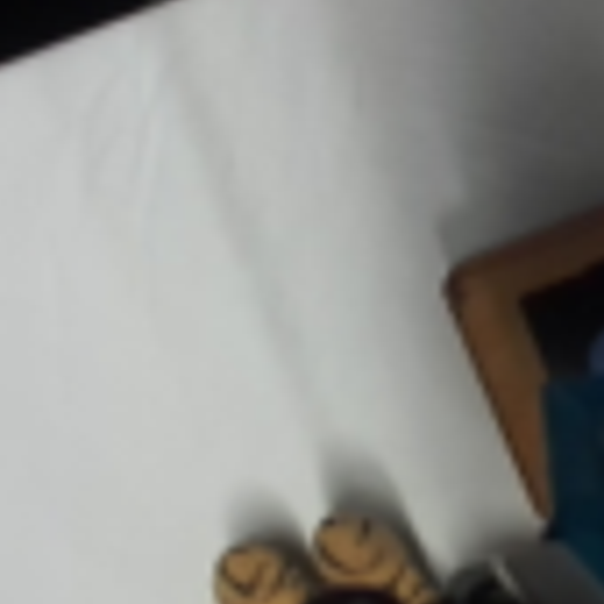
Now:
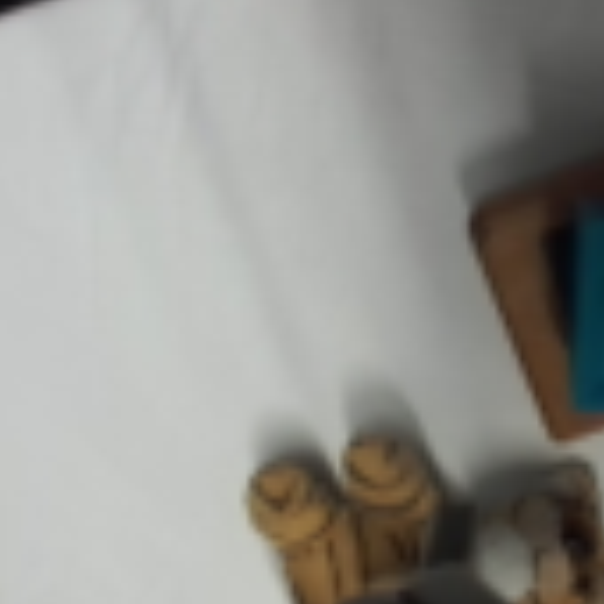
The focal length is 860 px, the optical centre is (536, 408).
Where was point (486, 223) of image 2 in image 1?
[463, 286]
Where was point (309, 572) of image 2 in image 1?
out of view
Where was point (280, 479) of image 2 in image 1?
[248, 563]
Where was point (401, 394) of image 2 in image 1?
[381, 469]
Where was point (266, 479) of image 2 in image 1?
[233, 563]
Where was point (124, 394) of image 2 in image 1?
[90, 470]
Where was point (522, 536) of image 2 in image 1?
out of view
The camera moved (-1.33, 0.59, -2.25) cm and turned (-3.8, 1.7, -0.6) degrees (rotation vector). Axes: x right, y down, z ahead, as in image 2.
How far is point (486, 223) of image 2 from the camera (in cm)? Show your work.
Same point in image 1: (463, 286)
Lens distortion: small
Corrected for the turn = (463, 286) rotated by (3.8, -1.7, 0.6) degrees = (438, 226)
Disparity in x = 438 - 486 = -48 px
Pixels from centre = 438 - 536 = -98 px
Depth = (focal length * move right - pixels from centre * move ahead) / disparity = (860 * (-1.33) - (-98) * (-2.25)) / (-48) = (-1143.8 - 220.5) / (-48) = -1364.3 / (-48) = 28.4 cm
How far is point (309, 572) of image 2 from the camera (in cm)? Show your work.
Same point in image 1: out of view, so can't triangulate
Depth: about 32.5 cm
